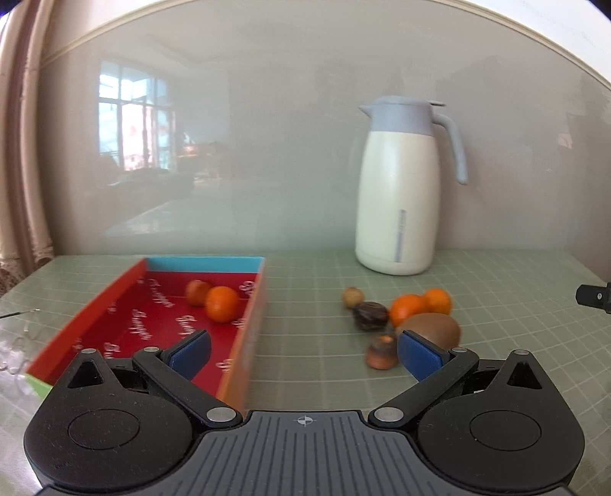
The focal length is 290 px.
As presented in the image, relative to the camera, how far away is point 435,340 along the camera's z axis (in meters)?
0.218

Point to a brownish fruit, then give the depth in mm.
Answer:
(197,292), 320 mm

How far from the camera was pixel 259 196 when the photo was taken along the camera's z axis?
50.0 centimetres

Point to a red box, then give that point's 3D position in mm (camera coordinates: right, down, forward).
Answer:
[126,305], at (-208, 49, 284)

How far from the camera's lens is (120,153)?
1.527 feet

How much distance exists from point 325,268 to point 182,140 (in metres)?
0.352

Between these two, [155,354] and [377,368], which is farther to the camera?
[377,368]

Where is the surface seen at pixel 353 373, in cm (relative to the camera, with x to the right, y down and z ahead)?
(4.2, 9.6, 23.5)

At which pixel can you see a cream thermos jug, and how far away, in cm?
(399, 198), 36.8 cm

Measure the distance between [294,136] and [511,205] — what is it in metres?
0.470

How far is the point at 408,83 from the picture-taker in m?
0.413

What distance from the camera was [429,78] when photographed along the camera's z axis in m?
0.405

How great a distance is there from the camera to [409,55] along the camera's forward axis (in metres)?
0.390

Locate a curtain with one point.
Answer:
[19,152]

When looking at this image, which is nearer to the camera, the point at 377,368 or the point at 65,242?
the point at 377,368

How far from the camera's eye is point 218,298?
0.949 ft

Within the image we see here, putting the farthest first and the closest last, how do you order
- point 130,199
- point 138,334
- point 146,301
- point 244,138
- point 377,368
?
1. point 130,199
2. point 244,138
3. point 146,301
4. point 138,334
5. point 377,368

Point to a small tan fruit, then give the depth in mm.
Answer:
(352, 296), 323 mm

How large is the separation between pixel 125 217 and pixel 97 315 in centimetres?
36.6

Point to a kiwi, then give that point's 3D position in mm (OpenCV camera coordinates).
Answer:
(432, 328), at (109, 55, 224)

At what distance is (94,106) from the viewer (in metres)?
0.420

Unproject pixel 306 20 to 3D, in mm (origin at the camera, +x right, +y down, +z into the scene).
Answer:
(1, -435, 371)

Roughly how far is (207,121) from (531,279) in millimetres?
638
